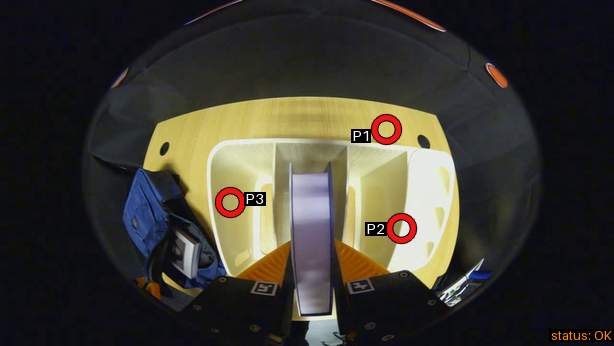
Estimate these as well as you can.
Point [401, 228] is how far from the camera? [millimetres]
174 millimeters
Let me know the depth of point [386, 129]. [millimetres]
369 millimeters
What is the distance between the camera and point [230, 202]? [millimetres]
225 millimeters
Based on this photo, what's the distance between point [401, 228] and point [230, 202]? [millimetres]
260 millimeters
